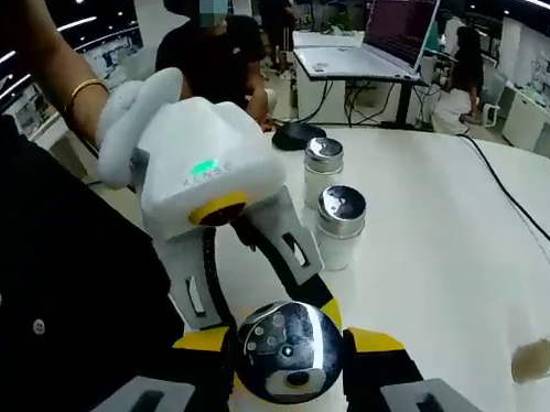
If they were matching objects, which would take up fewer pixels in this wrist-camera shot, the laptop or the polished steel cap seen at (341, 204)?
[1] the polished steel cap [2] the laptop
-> [2]
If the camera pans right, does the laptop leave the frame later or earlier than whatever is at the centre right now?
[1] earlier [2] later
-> [2]
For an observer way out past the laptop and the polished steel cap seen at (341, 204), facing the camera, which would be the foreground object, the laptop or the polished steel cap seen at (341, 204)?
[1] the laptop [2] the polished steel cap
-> [1]
